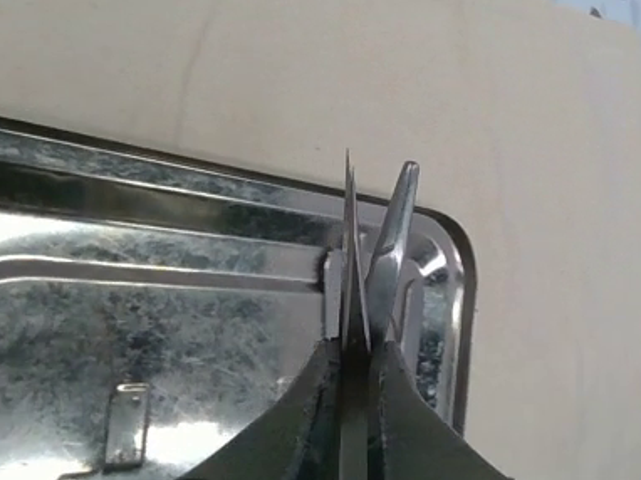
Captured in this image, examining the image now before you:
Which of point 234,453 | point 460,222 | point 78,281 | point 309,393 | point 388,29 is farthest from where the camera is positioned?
point 460,222

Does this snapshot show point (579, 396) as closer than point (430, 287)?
No

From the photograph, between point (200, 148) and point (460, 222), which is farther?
point (460, 222)

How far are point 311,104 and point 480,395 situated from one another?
0.16 meters

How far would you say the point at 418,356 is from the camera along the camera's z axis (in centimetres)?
27.9

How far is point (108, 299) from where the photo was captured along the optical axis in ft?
0.65

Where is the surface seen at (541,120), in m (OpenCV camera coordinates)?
(0.118, -0.064, 0.339)

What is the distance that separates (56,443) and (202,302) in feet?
0.19

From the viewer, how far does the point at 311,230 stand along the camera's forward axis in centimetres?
24.2

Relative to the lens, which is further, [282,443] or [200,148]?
[200,148]

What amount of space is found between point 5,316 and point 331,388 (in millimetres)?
110

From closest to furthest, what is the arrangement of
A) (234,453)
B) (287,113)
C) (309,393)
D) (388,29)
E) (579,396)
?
(234,453) → (309,393) → (287,113) → (388,29) → (579,396)

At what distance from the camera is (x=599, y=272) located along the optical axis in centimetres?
38.2

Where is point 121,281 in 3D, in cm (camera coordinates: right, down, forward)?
(-5.8, 1.2, 19.9)

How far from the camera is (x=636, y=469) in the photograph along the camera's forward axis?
42.4 centimetres

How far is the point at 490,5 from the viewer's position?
30.9 cm

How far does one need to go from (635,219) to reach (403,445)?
0.39 m

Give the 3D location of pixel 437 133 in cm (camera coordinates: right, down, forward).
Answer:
(5.2, -4.7, 28.6)

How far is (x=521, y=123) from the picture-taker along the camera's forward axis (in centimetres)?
32.6

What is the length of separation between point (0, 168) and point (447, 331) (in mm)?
186

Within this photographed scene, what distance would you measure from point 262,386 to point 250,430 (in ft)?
0.46

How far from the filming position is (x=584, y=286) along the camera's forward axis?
14.64 inches

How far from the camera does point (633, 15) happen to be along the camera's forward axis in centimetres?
41.2
